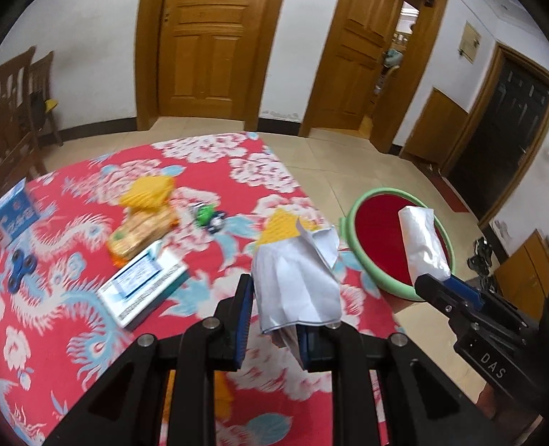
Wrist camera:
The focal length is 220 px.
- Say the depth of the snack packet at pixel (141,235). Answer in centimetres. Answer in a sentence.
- The snack packet at pixel (141,235) sits 20.7 cm from the camera.
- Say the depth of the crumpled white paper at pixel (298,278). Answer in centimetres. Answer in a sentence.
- The crumpled white paper at pixel (298,278) sits 9.2 cm from the camera.
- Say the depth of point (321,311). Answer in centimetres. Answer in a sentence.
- Point (321,311) sits 8.3 cm from the camera.
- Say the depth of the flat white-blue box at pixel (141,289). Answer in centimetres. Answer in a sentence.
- The flat white-blue box at pixel (141,289) sits 16.9 cm from the camera.
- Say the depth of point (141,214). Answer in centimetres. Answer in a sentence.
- Point (141,214) sits 22.4 cm from the camera.
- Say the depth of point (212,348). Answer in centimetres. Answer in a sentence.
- Point (212,348) sits 6.9 cm from the camera.
